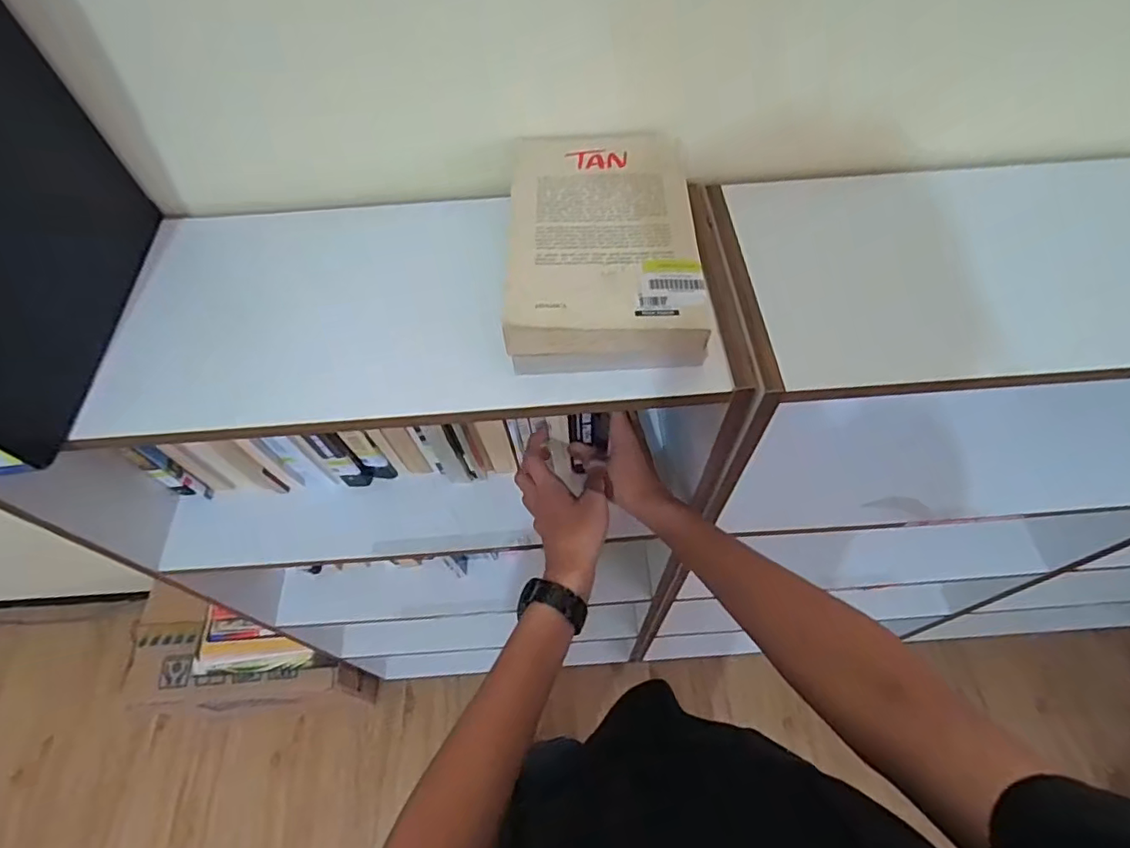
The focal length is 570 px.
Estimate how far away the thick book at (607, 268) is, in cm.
44.9
